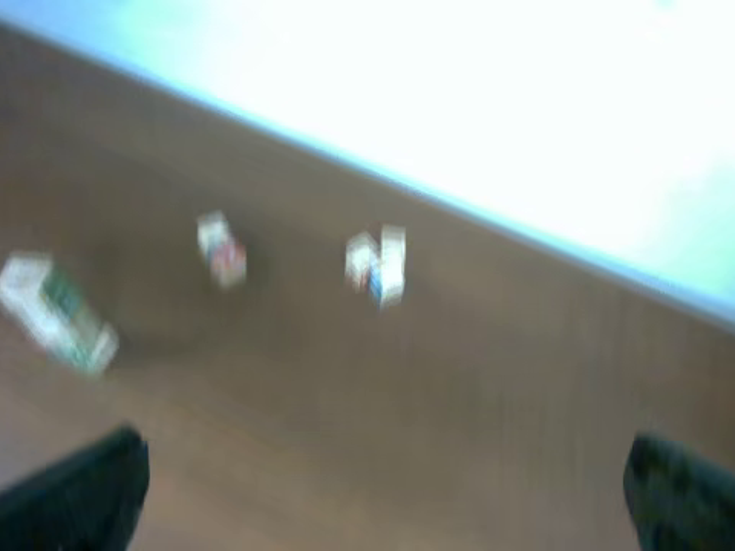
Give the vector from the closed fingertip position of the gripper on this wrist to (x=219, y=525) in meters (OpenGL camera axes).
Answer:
(-0.128, -0.178, -0.329)

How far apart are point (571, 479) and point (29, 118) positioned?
0.82 metres

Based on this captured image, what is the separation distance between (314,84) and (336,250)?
0.24 m

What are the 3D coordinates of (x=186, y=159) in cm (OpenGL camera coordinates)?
(-25.0, 16.0, -69.3)

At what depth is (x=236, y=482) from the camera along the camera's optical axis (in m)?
0.45

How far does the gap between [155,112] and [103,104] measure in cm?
7.4

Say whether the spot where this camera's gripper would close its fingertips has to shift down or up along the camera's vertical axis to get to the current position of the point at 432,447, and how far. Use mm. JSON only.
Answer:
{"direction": "down", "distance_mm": 136}

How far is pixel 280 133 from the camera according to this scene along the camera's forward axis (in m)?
0.75

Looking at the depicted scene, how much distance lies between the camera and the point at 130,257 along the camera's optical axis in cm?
58.1

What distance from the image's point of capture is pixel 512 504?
46.5cm

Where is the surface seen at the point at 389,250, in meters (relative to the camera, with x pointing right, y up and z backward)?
(0.027, 0.031, -0.600)

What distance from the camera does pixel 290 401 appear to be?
19.65 inches

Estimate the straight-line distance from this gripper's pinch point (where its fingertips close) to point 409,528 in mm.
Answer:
396

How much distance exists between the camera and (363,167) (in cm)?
73.3

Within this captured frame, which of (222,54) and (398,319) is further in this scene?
(222,54)

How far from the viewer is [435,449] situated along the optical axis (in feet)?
1.60

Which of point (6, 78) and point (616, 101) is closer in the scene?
point (616, 101)

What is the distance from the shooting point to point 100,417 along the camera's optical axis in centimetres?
46.6

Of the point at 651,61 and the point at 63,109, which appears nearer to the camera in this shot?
the point at 651,61

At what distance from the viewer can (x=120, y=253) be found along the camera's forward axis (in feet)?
1.91

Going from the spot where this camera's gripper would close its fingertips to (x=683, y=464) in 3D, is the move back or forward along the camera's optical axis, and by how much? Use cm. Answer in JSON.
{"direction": "back", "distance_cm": 1.8}

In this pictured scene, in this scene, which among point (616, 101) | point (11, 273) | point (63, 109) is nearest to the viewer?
point (11, 273)

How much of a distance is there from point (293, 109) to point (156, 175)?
210mm

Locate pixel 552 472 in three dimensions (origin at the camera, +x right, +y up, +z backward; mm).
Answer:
(185, -197, -489)

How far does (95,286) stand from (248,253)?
0.17 meters

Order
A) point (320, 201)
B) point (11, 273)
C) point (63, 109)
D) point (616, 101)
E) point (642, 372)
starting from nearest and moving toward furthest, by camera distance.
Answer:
1. point (11, 273)
2. point (616, 101)
3. point (642, 372)
4. point (320, 201)
5. point (63, 109)

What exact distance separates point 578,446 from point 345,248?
0.35 m
